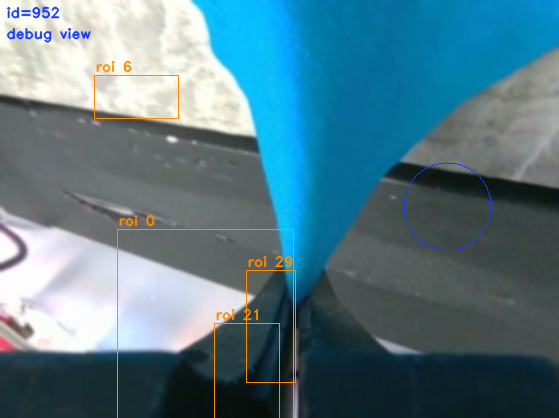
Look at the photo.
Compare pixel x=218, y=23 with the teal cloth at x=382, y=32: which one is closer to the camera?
teal cloth at x=382, y=32
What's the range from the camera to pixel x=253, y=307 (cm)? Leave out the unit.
10.3
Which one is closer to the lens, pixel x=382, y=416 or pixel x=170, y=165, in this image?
pixel x=382, y=416
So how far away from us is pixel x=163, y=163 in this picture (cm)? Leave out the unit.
23.6
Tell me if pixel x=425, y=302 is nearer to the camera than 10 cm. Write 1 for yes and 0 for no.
0
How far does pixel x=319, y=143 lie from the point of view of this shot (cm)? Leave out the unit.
11.6
